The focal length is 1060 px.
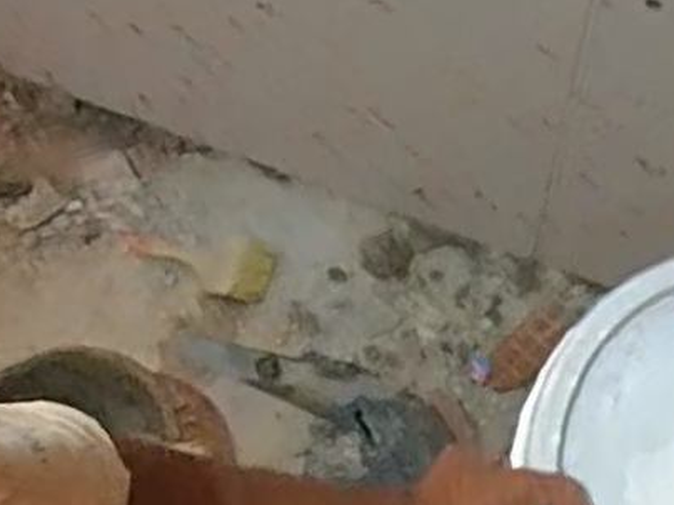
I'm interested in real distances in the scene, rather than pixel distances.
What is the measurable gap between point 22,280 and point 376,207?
519 mm

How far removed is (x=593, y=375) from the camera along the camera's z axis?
0.632 metres

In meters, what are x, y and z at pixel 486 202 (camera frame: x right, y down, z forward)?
(0.196, -0.065, 1.389)

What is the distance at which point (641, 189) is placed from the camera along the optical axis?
3.858 ft

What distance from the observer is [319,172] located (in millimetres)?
1522

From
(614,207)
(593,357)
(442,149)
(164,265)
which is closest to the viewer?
(593,357)

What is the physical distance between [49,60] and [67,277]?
0.314 meters

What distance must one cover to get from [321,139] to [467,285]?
0.290 meters

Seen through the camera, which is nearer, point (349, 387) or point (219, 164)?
point (349, 387)

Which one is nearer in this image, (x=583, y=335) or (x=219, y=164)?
(x=583, y=335)

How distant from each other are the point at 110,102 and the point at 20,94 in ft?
0.547

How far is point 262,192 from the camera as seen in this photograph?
1552 millimetres

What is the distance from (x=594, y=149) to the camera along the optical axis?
3.839ft

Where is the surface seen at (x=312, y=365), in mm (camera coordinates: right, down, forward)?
(-32, 150, 1405)

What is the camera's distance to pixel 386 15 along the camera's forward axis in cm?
117.1

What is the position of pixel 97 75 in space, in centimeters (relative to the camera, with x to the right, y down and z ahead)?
(-34.0, -25.1, 157.7)

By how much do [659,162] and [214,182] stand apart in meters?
0.691

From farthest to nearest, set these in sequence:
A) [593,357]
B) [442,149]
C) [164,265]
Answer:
[164,265], [442,149], [593,357]

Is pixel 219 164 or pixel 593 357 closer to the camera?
pixel 593 357

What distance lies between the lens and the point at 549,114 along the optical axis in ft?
3.831

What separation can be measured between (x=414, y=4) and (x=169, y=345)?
0.612 metres

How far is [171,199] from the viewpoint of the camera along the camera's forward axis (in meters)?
1.585

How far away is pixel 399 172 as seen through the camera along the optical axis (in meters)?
1.447
